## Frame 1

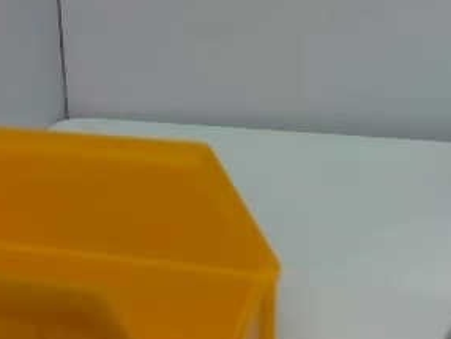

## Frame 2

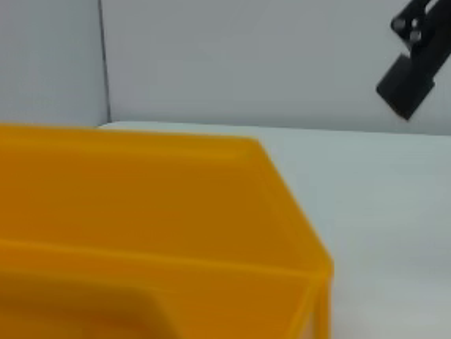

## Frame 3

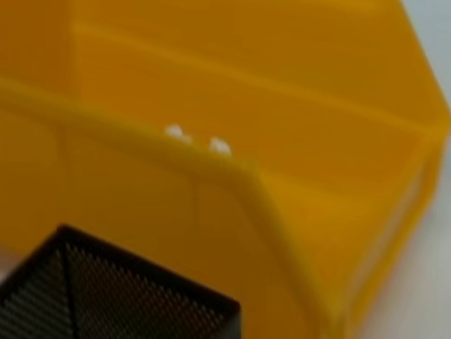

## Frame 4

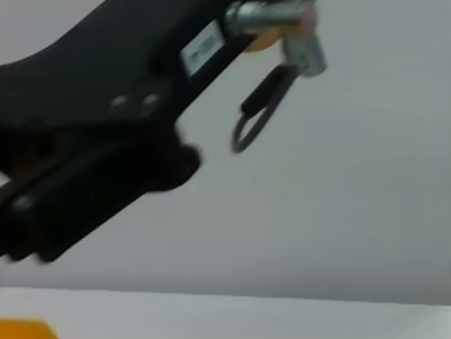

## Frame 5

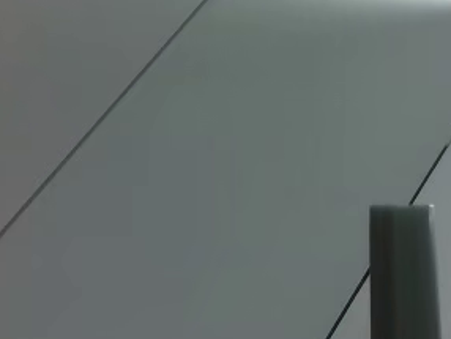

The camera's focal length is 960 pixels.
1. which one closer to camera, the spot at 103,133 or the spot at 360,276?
the spot at 103,133
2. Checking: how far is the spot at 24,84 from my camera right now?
45.2 centimetres
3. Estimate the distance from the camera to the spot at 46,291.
51.5 centimetres
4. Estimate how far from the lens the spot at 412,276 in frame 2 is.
56.1 centimetres
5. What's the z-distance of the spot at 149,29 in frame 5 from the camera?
52.1 centimetres
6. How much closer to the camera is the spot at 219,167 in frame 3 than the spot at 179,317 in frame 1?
13.0 centimetres
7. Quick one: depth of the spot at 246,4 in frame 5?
60.1 centimetres
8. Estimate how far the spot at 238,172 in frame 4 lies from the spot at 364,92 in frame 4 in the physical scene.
11.2 centimetres
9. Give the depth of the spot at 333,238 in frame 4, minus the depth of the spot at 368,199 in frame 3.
25.1 centimetres
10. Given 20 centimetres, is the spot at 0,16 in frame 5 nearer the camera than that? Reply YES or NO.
NO
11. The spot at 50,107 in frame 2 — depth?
74.0 centimetres
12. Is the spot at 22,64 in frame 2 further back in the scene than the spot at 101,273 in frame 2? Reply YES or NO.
YES
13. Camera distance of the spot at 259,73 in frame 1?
80.8 centimetres
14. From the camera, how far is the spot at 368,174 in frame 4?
71.6 centimetres
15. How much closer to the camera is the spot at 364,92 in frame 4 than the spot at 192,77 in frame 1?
12.1 centimetres
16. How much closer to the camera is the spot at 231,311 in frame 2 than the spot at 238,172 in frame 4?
27.6 centimetres
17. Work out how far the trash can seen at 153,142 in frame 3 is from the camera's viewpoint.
35.2 centimetres
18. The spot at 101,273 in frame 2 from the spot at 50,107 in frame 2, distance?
29.6 centimetres
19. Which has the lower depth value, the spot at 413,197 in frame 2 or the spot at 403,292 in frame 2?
the spot at 403,292 in frame 2
